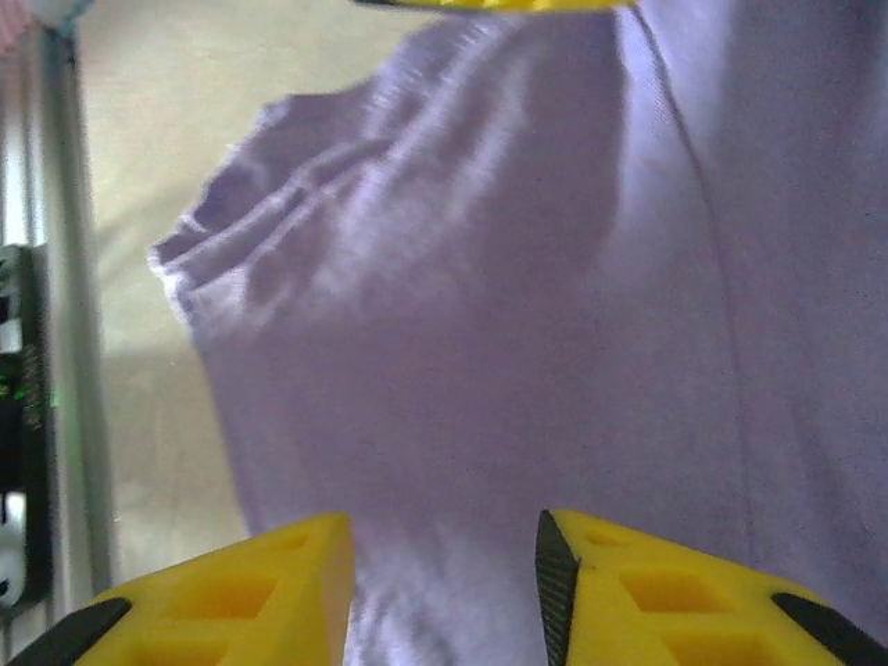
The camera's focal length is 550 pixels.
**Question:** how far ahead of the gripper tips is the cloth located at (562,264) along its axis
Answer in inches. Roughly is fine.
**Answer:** ~3 in

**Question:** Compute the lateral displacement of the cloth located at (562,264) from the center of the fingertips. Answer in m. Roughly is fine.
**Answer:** 0.03 m to the right

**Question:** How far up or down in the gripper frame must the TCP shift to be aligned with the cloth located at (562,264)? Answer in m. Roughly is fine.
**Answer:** 0.02 m up

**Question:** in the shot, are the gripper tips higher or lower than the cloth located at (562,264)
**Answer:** lower

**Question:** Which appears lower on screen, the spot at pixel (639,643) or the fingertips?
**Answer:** the spot at pixel (639,643)

